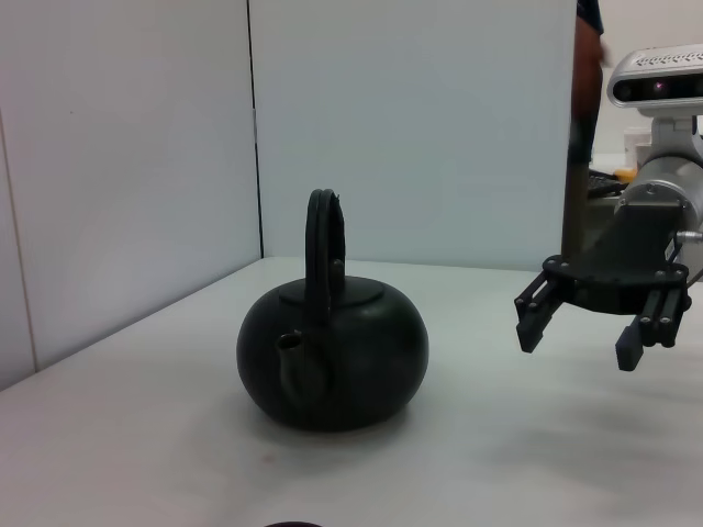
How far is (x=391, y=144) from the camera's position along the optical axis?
84.7 cm

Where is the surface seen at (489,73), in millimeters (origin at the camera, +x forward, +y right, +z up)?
(789, 170, 227)

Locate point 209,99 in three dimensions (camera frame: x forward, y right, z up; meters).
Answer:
(0.792, -0.159, 0.197)

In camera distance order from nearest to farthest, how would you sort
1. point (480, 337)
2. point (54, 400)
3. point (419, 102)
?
1. point (54, 400)
2. point (480, 337)
3. point (419, 102)

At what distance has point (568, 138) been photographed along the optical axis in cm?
78.4

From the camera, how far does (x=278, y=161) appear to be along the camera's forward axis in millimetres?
900

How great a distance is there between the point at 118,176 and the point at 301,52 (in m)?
0.316

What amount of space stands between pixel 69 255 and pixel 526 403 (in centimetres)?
41.2

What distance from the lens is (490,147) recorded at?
31.91 inches

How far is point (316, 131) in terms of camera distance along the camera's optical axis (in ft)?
2.865

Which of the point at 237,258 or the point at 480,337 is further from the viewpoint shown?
the point at 237,258

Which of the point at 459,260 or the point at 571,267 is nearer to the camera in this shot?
the point at 571,267

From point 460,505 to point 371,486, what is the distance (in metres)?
0.051

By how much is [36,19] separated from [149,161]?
182 millimetres

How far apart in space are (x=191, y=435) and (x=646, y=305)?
29.5cm

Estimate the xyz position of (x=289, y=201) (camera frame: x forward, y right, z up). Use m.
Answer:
(0.911, -0.074, 0.088)

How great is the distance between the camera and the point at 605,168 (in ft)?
6.607

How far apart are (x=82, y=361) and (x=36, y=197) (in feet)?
0.482

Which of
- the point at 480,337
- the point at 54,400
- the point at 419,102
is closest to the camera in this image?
the point at 54,400

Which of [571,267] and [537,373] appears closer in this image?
[571,267]

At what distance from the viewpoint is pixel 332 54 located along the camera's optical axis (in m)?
0.841

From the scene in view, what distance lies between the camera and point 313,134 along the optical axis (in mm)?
875

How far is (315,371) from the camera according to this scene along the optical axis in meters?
0.389
